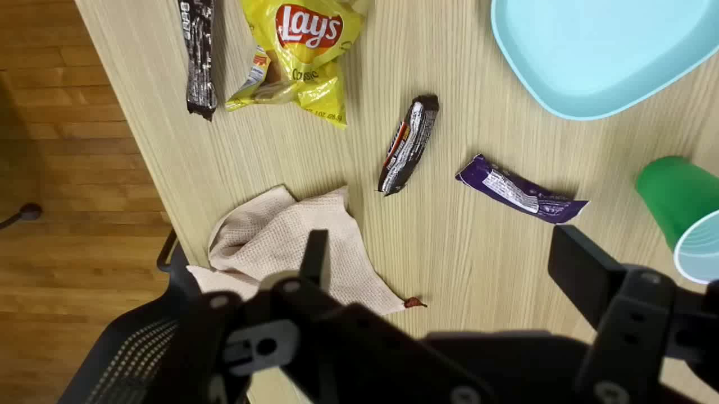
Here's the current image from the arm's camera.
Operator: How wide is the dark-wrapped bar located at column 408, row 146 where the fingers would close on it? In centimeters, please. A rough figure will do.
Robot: 4 cm wide.
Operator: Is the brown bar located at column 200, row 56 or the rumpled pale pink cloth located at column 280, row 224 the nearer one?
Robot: I'd say the brown bar.
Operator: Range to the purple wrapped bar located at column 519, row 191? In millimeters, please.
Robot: Looks like 464 mm.
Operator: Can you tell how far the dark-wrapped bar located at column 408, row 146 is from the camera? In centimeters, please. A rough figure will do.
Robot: Maybe 45 cm.
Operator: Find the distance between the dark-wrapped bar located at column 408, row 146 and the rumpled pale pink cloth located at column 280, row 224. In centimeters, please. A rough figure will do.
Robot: About 19 cm.
